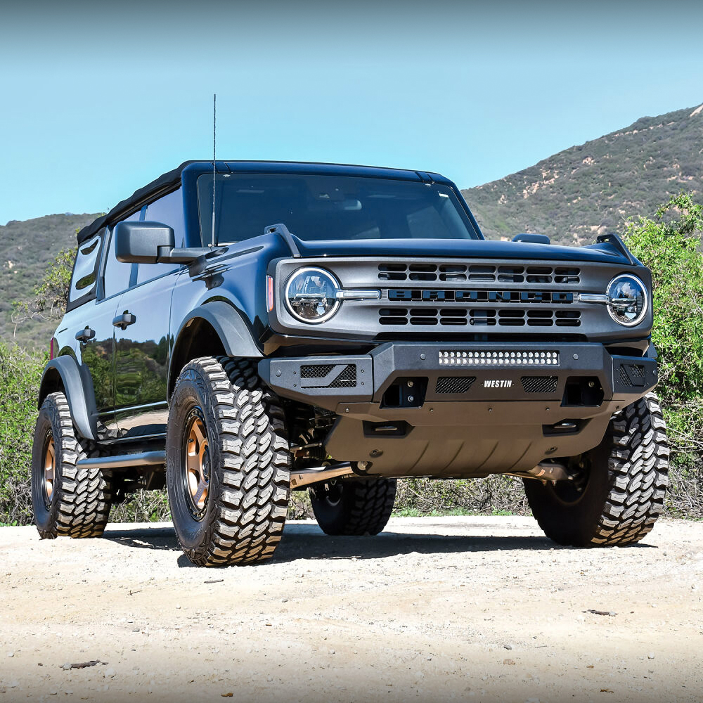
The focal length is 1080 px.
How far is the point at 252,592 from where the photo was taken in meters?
4.76

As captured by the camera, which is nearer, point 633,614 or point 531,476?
point 633,614

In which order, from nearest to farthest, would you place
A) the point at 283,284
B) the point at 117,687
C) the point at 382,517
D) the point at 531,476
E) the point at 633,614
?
the point at 117,687
the point at 633,614
the point at 283,284
the point at 531,476
the point at 382,517

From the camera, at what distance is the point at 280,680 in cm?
312

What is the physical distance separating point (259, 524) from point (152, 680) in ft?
7.32

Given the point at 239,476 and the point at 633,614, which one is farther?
the point at 239,476

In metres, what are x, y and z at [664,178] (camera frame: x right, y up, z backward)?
(16.62, 9.16, -57.38)

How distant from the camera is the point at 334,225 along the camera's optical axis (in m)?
6.68

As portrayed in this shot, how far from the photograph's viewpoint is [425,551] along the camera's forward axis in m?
6.49

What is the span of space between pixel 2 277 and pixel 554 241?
27.6 metres

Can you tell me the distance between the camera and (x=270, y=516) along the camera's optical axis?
5.35 m

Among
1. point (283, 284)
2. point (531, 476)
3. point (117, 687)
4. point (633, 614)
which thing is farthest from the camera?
point (531, 476)

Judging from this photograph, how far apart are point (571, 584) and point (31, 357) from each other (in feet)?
52.8

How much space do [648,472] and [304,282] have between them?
90.4 inches

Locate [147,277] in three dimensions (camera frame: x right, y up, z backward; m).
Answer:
(-1.39, 0.50, -7.34)

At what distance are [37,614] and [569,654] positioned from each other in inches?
88.7

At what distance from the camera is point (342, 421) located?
521 cm

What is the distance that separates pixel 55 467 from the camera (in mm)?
8188

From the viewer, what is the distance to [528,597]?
177 inches

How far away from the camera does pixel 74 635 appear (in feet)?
12.7

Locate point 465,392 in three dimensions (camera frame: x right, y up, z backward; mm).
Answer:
(548, -197, -5188)

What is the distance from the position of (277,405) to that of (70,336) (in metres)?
3.80

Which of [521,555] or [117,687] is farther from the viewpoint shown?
[521,555]
